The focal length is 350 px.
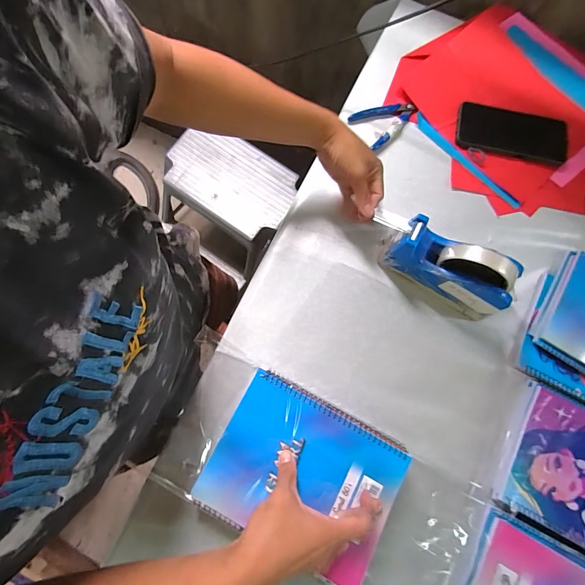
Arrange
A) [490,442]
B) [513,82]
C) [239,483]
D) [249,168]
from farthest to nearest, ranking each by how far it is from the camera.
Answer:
1. [249,168]
2. [513,82]
3. [490,442]
4. [239,483]

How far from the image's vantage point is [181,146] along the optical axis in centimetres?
95.6

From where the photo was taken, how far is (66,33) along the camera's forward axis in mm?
175

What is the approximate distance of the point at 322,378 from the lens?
46.6 cm

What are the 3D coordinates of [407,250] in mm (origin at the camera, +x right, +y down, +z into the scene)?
(144, -54, 436)

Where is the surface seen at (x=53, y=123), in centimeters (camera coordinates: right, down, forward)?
(-11.8, -8.3, 16.3)

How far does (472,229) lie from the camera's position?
52.0 centimetres

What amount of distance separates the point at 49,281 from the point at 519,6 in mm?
859

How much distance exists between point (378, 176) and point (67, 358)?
1.308 feet

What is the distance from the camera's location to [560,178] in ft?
1.776

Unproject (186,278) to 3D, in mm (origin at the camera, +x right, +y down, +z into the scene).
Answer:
(-146, -21, 472)

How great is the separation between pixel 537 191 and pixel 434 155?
0.166m

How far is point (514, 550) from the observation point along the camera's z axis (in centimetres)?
42.6

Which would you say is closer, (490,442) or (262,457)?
(262,457)

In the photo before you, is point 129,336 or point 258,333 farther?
point 258,333

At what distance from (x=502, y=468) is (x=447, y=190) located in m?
0.383

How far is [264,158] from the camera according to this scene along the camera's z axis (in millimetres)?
973

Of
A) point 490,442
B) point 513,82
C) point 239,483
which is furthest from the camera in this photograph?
point 513,82

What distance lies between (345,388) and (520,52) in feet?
2.086

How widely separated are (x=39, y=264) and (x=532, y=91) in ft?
2.420

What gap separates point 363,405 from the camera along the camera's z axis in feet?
1.508

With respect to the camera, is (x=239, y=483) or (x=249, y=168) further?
(x=249, y=168)

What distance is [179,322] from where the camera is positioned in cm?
34.3
